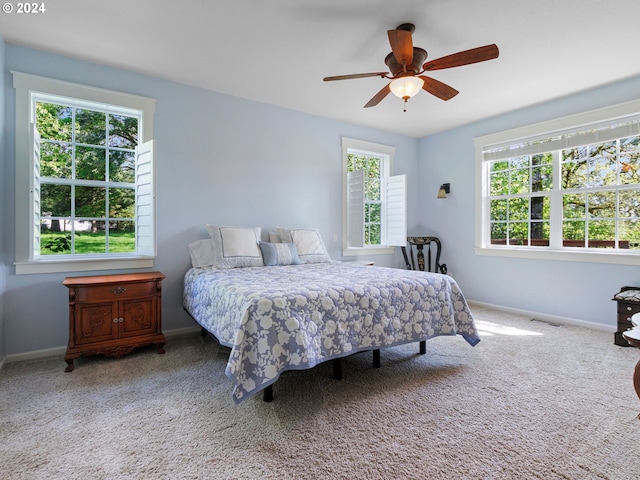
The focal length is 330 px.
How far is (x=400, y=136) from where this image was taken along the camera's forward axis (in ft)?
18.2

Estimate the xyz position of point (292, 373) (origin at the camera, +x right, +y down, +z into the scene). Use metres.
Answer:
(-0.21, 1.02, 2.54)

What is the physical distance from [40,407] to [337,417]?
183 centimetres

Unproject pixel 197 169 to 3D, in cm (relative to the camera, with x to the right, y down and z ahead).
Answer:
(-136, -78, 370)

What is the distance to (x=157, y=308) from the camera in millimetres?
3014

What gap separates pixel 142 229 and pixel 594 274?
4.93 m

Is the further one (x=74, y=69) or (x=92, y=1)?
(x=74, y=69)

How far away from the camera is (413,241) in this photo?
17.0 ft

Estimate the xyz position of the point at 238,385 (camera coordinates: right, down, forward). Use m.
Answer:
(-0.45, 0.81, 1.86)

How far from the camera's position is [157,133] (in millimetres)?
3473

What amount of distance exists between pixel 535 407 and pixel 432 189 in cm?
402

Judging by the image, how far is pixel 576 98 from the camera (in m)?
3.86

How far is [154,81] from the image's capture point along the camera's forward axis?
11.4 ft

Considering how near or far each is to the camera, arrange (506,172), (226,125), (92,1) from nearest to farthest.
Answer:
(92,1), (226,125), (506,172)

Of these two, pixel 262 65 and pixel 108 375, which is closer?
pixel 108 375

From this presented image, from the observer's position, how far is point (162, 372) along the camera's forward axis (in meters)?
2.61

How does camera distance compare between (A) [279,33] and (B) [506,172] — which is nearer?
(A) [279,33]

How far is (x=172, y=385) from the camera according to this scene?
2385 mm

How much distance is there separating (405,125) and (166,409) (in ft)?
15.3

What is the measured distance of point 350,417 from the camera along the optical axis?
1949mm

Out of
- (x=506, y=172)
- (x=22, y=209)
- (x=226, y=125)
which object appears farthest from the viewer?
(x=506, y=172)

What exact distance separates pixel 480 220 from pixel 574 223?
112 cm

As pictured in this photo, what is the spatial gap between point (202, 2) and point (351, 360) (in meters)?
2.92
